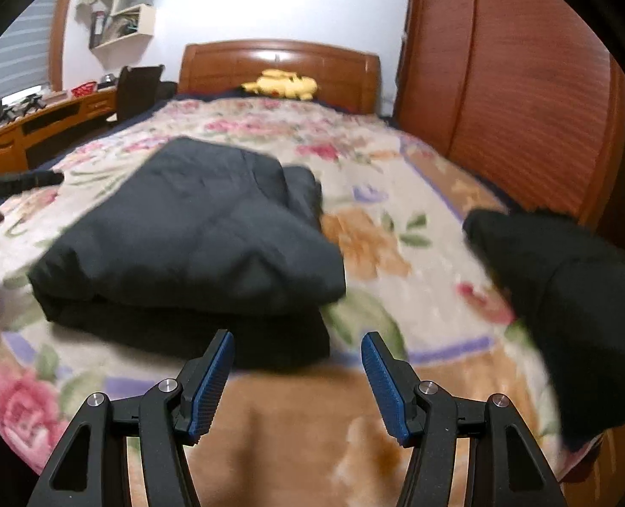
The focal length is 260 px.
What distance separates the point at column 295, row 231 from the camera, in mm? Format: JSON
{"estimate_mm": 157}
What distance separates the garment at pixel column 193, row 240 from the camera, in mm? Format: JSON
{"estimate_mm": 141}
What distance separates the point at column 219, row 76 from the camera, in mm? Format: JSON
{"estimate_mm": 1514}
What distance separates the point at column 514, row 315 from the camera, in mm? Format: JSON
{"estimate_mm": 223}
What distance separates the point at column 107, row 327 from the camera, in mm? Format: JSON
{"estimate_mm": 153}
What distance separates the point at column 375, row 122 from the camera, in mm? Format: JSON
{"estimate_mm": 1386}
